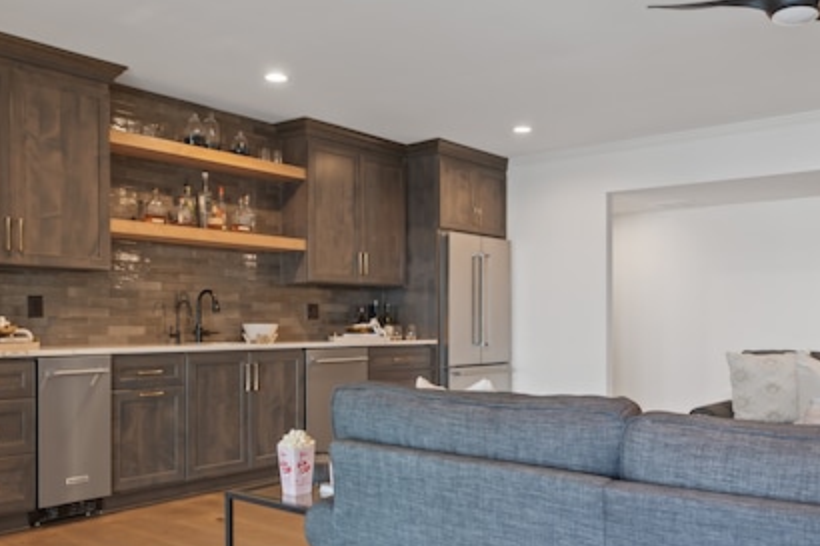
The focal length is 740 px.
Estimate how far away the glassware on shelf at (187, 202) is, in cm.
487.9
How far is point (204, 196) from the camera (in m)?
4.90
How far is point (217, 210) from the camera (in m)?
5.05
